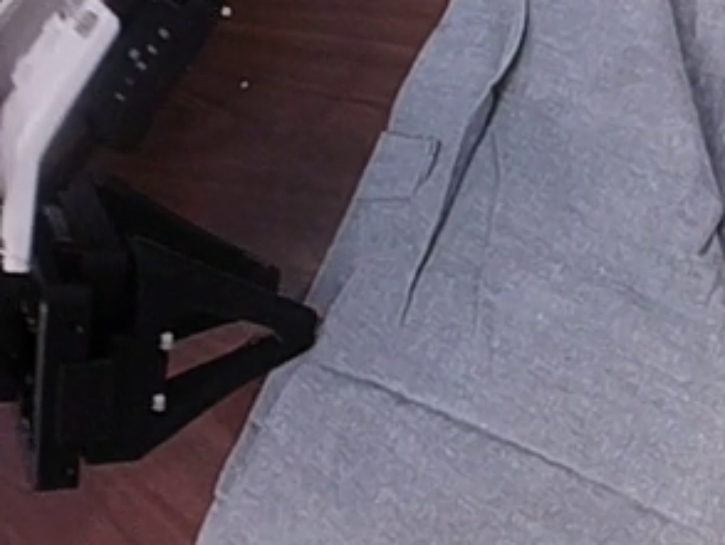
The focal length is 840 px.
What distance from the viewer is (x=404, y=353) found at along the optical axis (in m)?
0.284

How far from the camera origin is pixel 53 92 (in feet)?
0.686

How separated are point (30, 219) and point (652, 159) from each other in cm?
19.1

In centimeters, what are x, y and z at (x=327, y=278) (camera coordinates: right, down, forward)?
(-1.3, 0.2, 31.7)

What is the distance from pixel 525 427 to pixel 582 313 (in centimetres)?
4.0

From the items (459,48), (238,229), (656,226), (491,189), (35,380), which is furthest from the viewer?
(238,229)

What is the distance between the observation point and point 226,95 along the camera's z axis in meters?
0.389

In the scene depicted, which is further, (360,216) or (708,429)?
(360,216)

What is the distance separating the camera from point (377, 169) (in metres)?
0.320

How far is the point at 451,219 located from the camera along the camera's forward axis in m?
0.291

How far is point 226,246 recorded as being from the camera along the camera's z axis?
11.60 inches

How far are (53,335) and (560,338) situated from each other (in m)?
0.150

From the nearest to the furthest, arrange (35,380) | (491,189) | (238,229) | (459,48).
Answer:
(35,380) → (491,189) → (459,48) → (238,229)

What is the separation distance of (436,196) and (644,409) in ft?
0.351

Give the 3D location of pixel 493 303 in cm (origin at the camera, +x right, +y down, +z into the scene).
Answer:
(4.3, 1.0, 27.3)

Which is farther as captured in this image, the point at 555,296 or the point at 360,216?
the point at 360,216

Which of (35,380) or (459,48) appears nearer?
(35,380)

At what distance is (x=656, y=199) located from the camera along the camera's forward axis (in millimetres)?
255

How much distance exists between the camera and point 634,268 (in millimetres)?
251

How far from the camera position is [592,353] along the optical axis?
0.250 meters

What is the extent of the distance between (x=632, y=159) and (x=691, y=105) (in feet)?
0.090

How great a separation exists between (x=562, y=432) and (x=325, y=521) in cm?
8.9

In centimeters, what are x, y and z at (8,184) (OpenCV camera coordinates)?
(-9.7, -2.2, 21.6)
